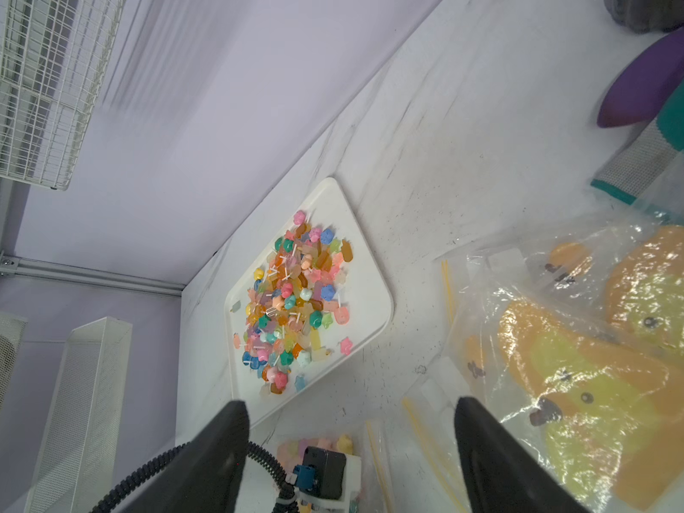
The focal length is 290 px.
3D dist pixel column 384, row 95 to pixel column 630, row 438: 45.9 centimetres.
3D dist pixel column 201, row 223 to pixel column 488, row 469: 75.5 centimetres.
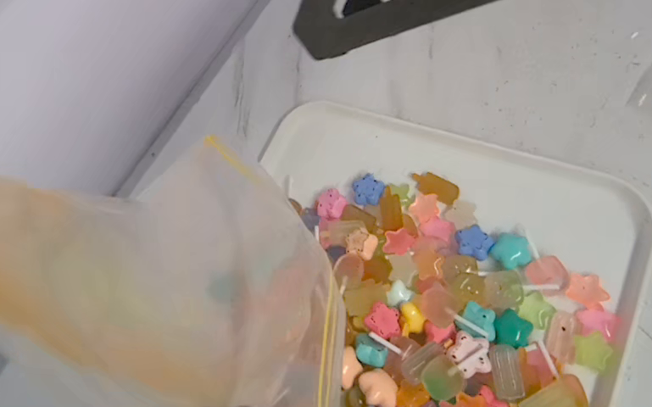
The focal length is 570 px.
3D dist pixel column 488, row 310 to pixel column 556, row 176: 10.3 centimetres.
3D dist pixel column 548, row 237 to pixel column 458, row 97: 12.5 centimetres.
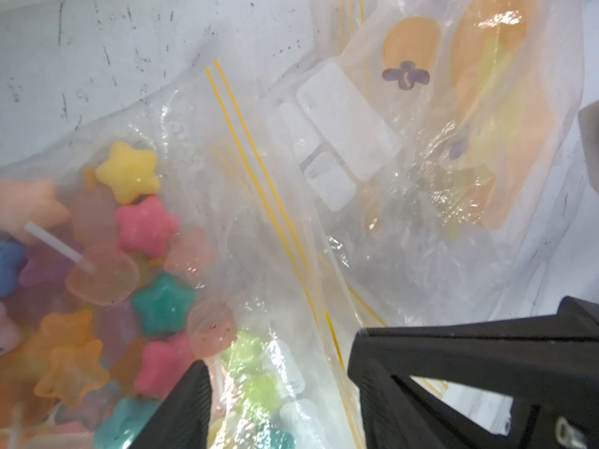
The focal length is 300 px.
3D dist pixel column 57, row 341 to pixel column 584, row 313: 19.6 centimetres.
3D dist pixel column 51, row 191 to pixel column 264, row 267: 9.3 centimetres.
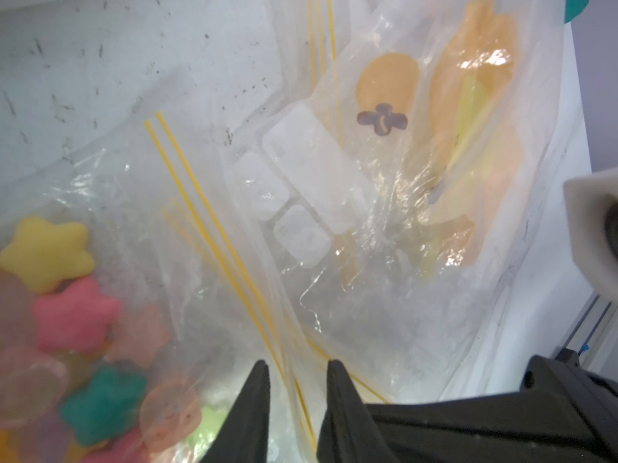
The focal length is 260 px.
3D dist pixel column 119, row 89 to pixel column 300, row 347: 13.2 centimetres.
3D dist pixel column 299, row 410 to pixel column 391, row 328: 7.1 centimetres.
